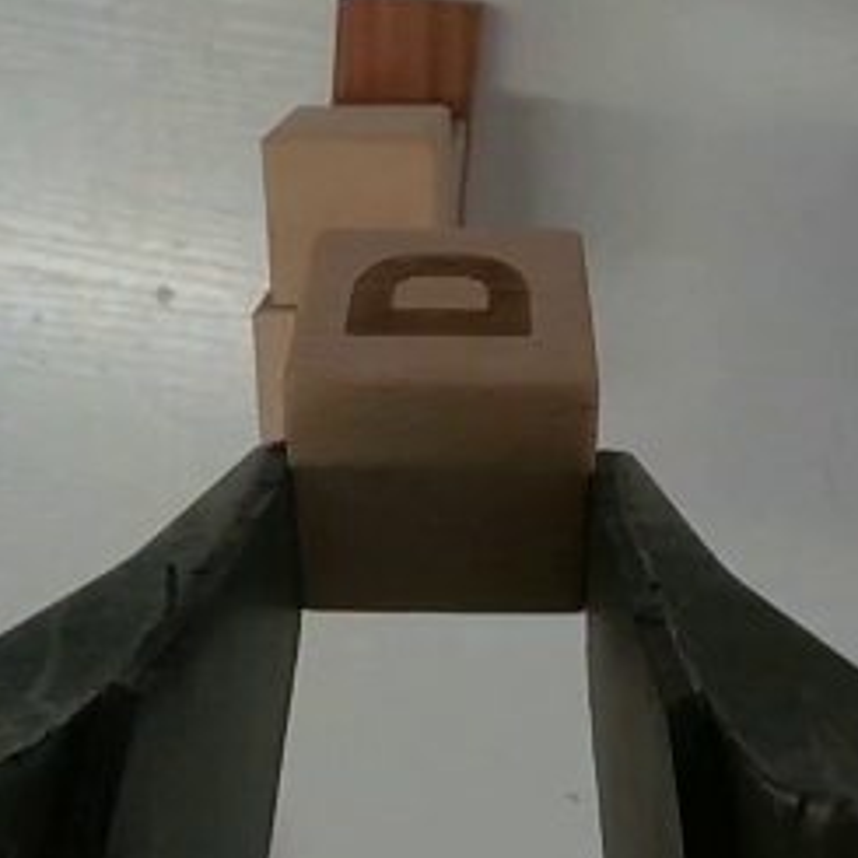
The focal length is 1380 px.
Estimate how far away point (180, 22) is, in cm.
30.2
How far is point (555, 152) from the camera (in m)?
0.31
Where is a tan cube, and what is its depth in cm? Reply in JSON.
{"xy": [439, 411], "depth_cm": 13.5}
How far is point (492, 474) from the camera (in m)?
0.14
